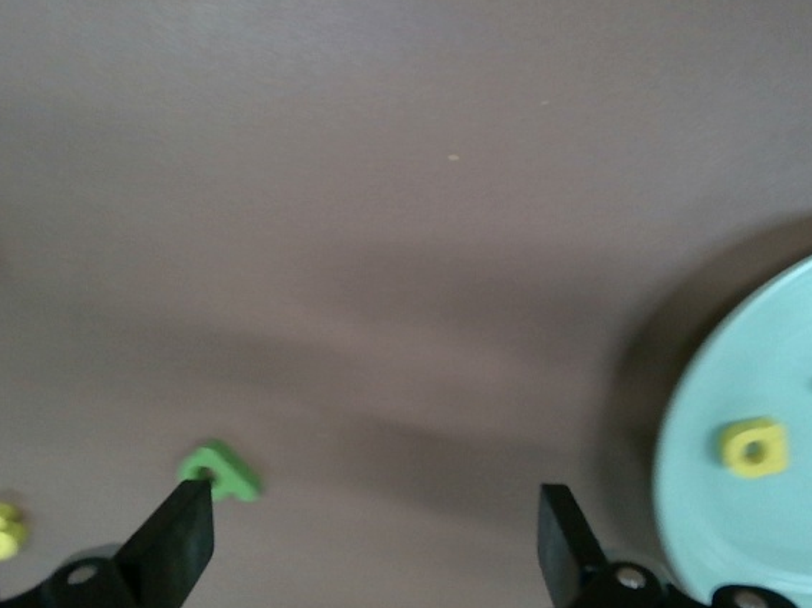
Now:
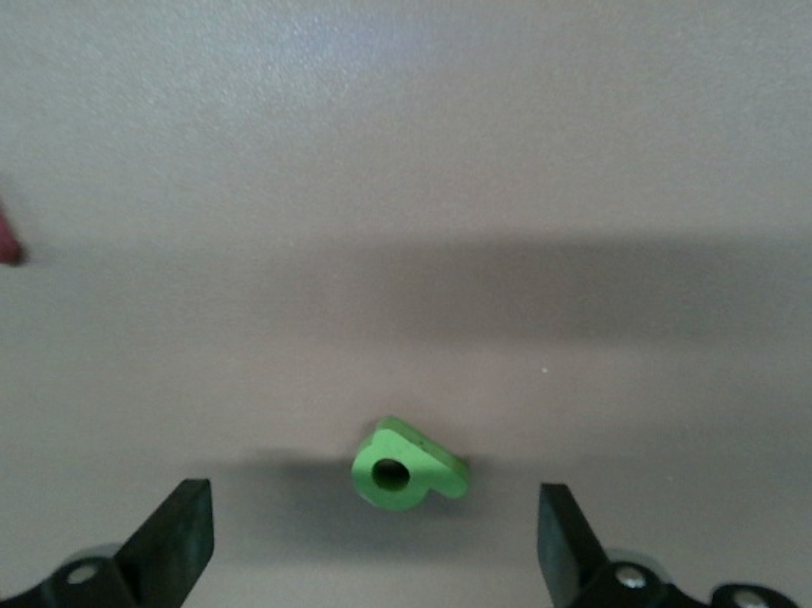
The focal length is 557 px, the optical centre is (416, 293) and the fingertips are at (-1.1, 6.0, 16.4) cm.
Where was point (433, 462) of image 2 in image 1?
[235, 474]
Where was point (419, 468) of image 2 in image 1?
[225, 476]
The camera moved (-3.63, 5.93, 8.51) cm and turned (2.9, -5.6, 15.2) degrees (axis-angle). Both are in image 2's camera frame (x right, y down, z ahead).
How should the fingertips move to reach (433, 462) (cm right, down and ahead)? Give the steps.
In image 1: (235, 474)
Lens distortion: small
Without the rotation = (235, 474) rotated by (-2.9, 5.6, -15.2) degrees = (347, 535)
Shift in x = 347 - 433 = -86 px
Pixels from centre = 347 - 416 = -69 px
Depth = (focal length · move right - pixels from centre · move ahead) / shift = (557 · (-3.63) - (-69) · 8.51) / (-86) = (-2021.91 - (-587.19)) / (-86) = -1434.72 / (-86) = 16.7 cm
Right of the camera = (x - centre x) · depth / focal length = (433 - 416) · 16.7 / 557 = 0.5 cm
Down from the camera = (y - centre y) · depth / focal length = (462 - 293) · 16.7 / 557 = 5.1 cm
Offset = (right, down, depth) - fingertips = (0.5, 5.1, 16.7) - (-1.1, 6.0, 16.4) = (1.6, -0.9, 0.3) cm
Would the fingertips close on that exact spot? yes
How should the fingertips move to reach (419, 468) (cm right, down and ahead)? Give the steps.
In image 1: (225, 476)
Lens distortion: small
Without the rotation = (225, 476) rotated by (-2.9, 5.6, -15.2) degrees = (338, 539)
Shift in x = 338 - 419 = -81 px
Pixels from centre = 338 - 416 = -78 px
Depth = (focal length · move right - pixels from centre · move ahead) / shift = (557 · (-3.63) - (-78) · 8.51) / (-81) = (-2021.91 - (-663.78)) / (-81) = -1358.13 / (-81) = 16.8 cm
Right of the camera = (x - centre x) · depth / focal length = (419 - 416) · 16.8 / 557 = 0.1 cm
Down from the camera = (y - centre y) · depth / focal length = (468 - 293) · 16.8 / 557 = 5.3 cm
Offset = (right, down, depth) - fingertips = (0.1, 5.3, 16.8) - (-1.1, 6.0, 16.4) = (1.2, -0.7, 0.4) cm
Would the fingertips close on that exact spot? yes
